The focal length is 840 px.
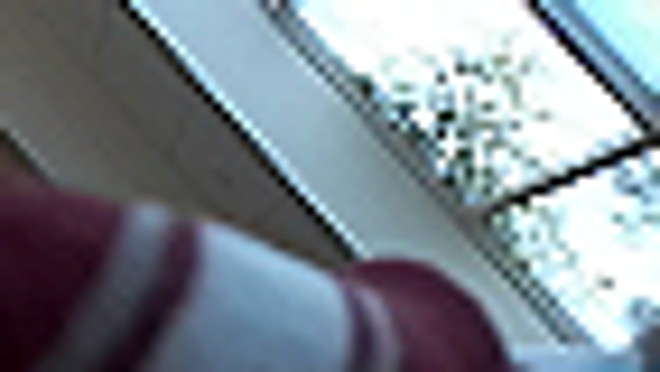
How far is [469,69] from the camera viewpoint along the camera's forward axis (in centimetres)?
266.2

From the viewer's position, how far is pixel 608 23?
2317mm

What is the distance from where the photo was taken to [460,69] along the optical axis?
8.793ft

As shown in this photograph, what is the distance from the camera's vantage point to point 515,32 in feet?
8.149

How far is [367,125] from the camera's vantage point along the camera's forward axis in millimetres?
3055

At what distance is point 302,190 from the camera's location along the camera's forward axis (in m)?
2.847

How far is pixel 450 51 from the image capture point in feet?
8.710

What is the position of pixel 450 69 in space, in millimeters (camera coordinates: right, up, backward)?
(349, 346, -2698)

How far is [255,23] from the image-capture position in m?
2.895

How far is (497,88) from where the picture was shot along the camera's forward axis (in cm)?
265.3

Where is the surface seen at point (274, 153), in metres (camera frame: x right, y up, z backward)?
(-0.191, 0.107, -2.828)
